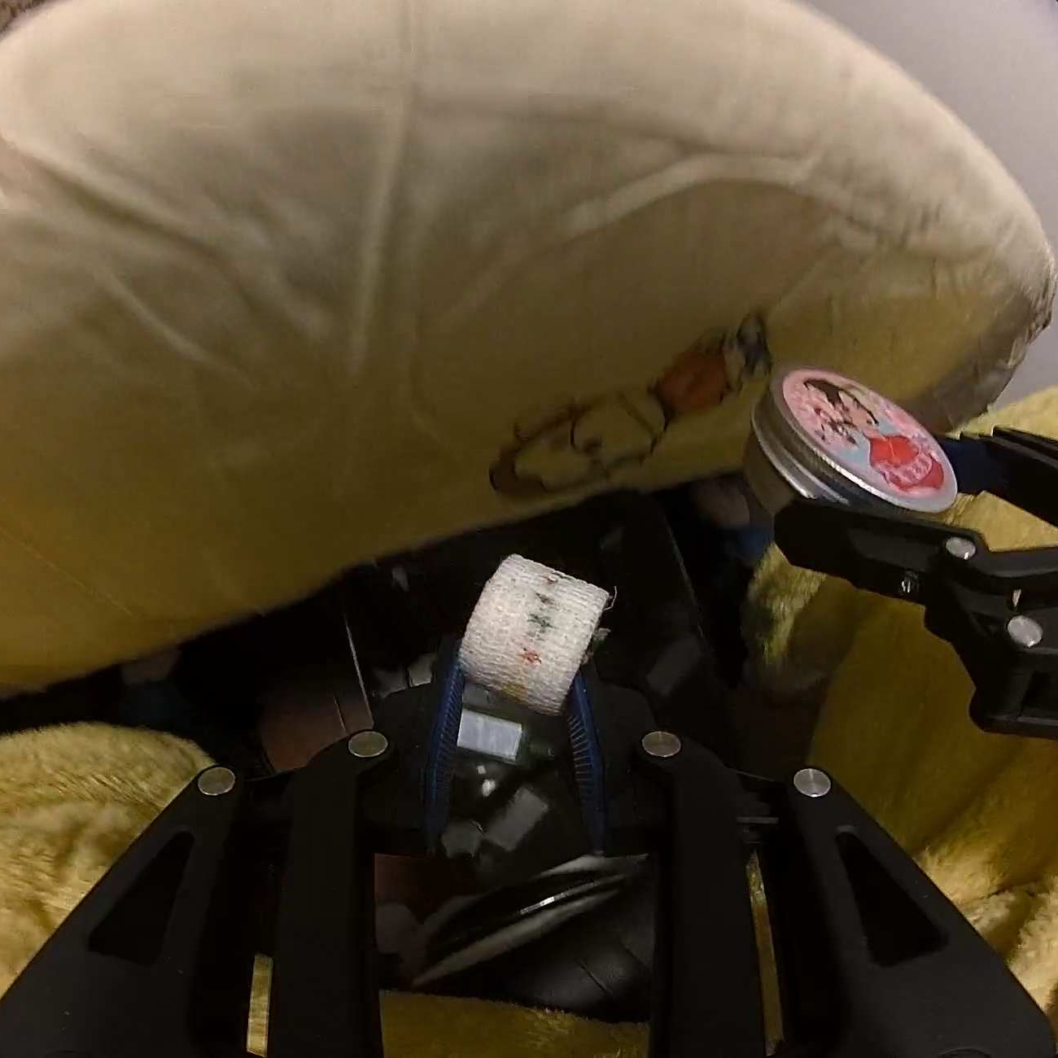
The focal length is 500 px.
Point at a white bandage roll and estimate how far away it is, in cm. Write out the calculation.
Position in the image: (535, 618)
Opposite edges: (474, 609), (584, 656)
Span in pixels = √((584 − 474)² + (656 − 609)²) = 120 px
True span ≈ 2.5 cm
Distance from the camera = focal length × true span ÷ span in pixels = 500 × 2.5 ÷ 120 = 10.4 cm
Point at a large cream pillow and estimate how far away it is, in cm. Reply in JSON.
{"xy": [232, 303], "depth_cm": 7.8}
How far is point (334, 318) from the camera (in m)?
0.09
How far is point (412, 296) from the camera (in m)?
0.10
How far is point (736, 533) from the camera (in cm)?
45.9
